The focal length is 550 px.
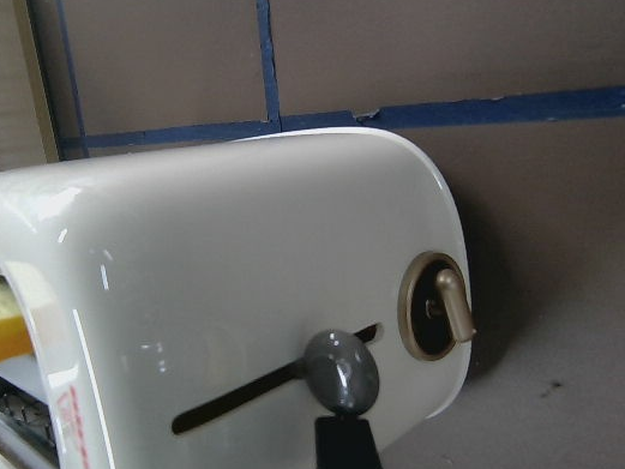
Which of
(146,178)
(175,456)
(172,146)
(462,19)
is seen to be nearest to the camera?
(175,456)

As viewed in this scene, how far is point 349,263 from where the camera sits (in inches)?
7.09

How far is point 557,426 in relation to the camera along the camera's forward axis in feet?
0.741

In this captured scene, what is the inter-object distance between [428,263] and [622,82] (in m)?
0.086

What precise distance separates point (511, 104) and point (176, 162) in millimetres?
125

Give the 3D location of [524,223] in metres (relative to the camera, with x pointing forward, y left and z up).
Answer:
(0.217, -0.082, 0.004)

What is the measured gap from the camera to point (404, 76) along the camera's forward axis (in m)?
0.240

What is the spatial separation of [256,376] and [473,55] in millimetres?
148

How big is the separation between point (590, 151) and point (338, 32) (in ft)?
0.409

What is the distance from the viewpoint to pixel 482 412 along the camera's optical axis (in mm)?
250

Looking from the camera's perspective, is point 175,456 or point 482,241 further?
point 482,241

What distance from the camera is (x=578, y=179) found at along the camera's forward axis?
19.9 cm

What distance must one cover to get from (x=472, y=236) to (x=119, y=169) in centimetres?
14.4

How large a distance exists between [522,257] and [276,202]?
0.352 feet

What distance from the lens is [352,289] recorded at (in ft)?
0.585

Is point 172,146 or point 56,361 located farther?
point 172,146

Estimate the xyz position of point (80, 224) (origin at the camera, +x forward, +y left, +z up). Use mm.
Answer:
(144, 60, 2)

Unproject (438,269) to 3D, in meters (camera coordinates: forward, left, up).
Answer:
(0.204, -0.046, -0.013)

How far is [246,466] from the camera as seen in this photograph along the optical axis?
15.0 centimetres

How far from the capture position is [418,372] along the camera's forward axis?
0.200 meters

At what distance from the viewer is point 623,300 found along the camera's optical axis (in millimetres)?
198

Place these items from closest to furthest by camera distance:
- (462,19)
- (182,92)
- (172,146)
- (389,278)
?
1. (389,278)
2. (462,19)
3. (182,92)
4. (172,146)

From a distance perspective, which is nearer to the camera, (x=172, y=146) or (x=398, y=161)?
(x=398, y=161)
